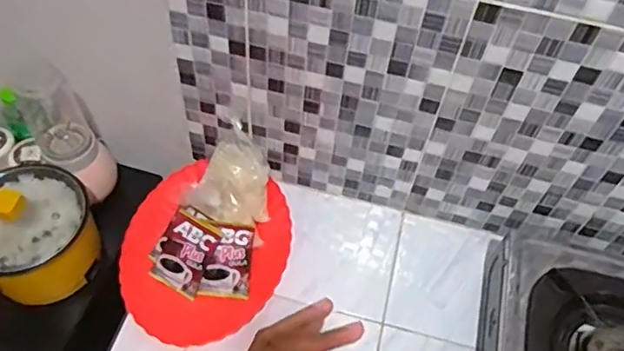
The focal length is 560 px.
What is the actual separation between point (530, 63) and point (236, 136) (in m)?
0.399

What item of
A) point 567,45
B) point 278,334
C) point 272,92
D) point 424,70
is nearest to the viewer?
point 278,334

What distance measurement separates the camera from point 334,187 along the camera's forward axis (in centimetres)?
88.0

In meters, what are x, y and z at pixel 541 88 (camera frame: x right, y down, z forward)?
(0.257, -0.098, 0.631)

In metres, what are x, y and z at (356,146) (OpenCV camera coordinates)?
(0.063, -0.041, 0.785)

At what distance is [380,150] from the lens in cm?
78.2

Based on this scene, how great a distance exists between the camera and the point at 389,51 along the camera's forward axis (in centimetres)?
64.7

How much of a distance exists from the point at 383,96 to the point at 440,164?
14.1cm

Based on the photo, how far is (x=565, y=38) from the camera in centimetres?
57.4

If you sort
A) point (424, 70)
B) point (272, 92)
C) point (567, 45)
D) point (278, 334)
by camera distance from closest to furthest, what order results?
point (278, 334) < point (567, 45) < point (424, 70) < point (272, 92)

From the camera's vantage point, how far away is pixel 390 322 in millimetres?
773

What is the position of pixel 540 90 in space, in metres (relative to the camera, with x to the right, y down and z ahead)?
(0.258, -0.096, 0.635)

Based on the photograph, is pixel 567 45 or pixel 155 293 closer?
pixel 567 45

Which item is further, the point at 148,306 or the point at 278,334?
the point at 148,306

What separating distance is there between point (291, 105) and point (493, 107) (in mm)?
258

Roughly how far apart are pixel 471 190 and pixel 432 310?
0.179m

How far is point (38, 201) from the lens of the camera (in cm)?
78.4

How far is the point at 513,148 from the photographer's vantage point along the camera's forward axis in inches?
28.30

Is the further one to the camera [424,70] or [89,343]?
[89,343]

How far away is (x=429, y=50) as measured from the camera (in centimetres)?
63.2

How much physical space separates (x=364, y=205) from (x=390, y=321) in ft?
0.618

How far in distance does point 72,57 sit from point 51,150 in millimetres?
474

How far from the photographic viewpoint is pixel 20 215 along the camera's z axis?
778mm
